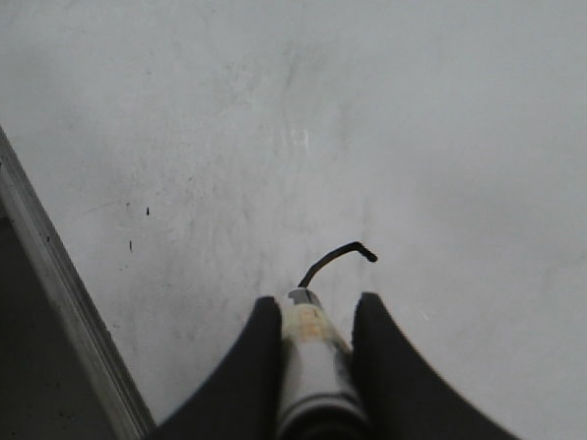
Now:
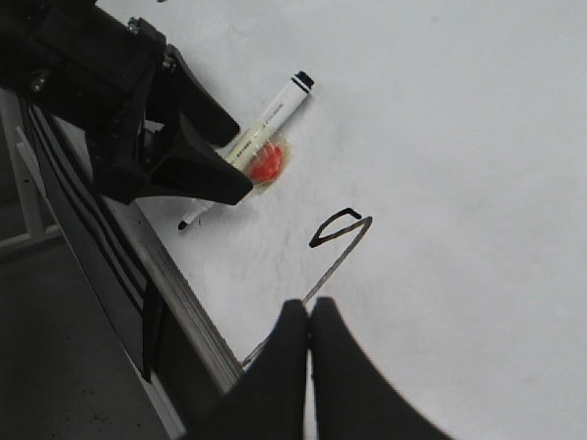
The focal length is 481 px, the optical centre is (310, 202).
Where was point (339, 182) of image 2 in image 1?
[342, 201]
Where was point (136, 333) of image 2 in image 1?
hidden
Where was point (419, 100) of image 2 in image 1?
[478, 75]
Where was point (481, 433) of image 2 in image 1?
out of view
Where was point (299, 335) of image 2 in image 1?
on the gripper
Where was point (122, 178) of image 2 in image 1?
moved
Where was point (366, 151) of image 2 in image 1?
[388, 153]
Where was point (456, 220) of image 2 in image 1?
[539, 282]
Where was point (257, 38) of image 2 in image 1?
out of view
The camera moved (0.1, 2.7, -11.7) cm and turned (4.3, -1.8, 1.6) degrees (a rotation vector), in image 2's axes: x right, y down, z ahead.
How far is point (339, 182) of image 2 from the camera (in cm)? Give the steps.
In image 1: (342, 201)
Lens distortion: small
With the camera's turn undone = (342, 201) rotated by (-4.3, 1.8, -1.6) degrees = (358, 236)
Disparity in y = 236 - 182 = 54 px
Pixels from centre = 236 - 202 = 34 px
Depth = (focal length · move down - pixels from centre · move ahead) / disparity = (481 · 2.7 - 34 · (-11.7)) / 54 = (1298.7 - (-397.8)) / 54 = 1696.5 / 54 = 31.4 cm
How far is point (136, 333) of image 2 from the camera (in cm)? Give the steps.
In image 1: hidden, so can't triangulate
Depth by eye ≈ 63.5 cm
